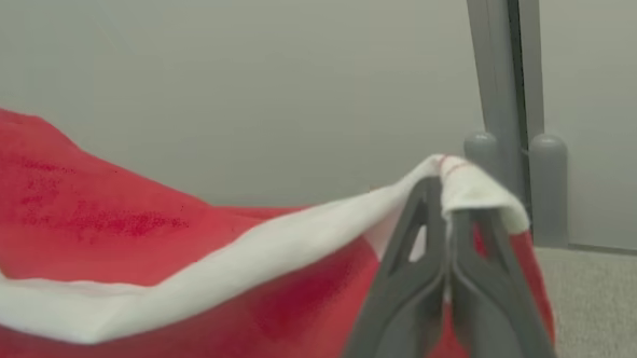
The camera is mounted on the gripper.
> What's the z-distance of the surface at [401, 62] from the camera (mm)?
539 mm
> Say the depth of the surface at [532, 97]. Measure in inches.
19.6 in
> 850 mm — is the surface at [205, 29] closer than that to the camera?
yep
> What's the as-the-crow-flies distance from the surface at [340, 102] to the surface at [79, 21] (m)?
0.351 m
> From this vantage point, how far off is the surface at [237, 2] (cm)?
59.1 cm
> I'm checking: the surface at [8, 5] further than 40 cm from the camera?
yep
